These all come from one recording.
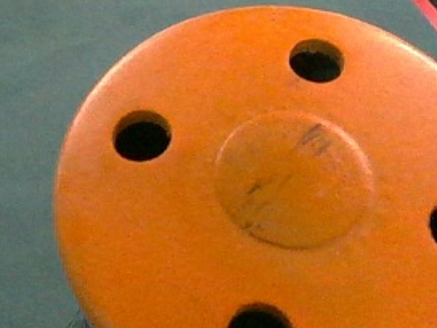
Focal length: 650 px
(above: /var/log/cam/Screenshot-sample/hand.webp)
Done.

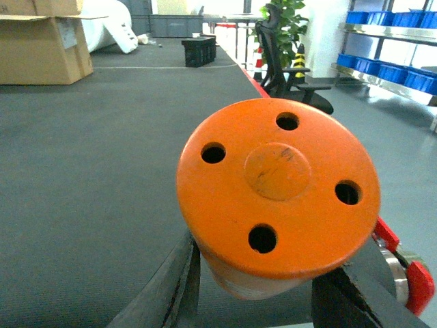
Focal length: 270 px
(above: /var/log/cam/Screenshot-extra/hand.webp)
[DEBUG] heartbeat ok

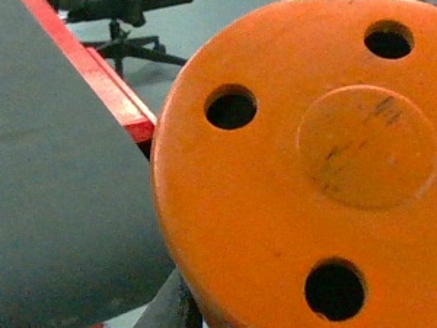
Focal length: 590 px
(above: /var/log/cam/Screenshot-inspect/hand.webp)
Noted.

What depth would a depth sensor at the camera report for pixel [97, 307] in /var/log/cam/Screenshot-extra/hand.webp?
Around 12.3 in.

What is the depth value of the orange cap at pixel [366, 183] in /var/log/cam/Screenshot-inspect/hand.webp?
Around 2.4 in.

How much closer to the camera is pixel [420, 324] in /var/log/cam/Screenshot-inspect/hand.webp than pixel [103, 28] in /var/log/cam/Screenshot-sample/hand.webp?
33.4 in.

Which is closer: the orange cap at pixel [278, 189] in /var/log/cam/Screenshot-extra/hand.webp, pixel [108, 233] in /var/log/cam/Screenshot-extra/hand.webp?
The orange cap at pixel [278, 189] in /var/log/cam/Screenshot-extra/hand.webp.

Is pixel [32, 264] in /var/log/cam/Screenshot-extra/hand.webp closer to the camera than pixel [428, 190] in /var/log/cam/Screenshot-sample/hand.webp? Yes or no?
No.

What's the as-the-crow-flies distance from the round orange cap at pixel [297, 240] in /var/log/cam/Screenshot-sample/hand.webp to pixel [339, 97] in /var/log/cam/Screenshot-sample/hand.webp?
Around 0.6 in.

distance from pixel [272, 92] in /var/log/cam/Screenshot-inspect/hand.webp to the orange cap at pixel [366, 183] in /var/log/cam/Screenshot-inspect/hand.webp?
Around 0.6 in.

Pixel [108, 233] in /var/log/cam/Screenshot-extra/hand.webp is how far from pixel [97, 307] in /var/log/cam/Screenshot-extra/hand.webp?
Around 4.4 in.

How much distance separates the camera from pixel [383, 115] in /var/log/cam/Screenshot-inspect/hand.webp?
Around 2.4 in.

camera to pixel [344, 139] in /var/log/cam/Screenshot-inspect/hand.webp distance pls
Around 2.4 in.

